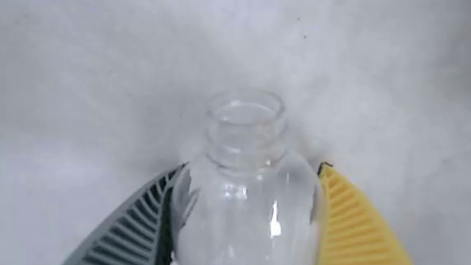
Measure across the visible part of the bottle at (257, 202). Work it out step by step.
Real span ≈ 4.3 cm
Edge pixels: (171, 202), (320, 202)
Span in the image = 320 − 171 = 149 px
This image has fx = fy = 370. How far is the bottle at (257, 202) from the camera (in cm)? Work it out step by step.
Depth = focal length × real span / span in the image = 370 × 4.3 / 149 = 10.7 cm
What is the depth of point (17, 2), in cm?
11.1
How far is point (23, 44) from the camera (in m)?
0.116
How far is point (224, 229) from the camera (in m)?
0.103
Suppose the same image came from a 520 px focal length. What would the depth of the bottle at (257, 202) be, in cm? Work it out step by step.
Depth = focal length × real span / span in the image = 520 × 4.3 / 149 = 15.0 cm
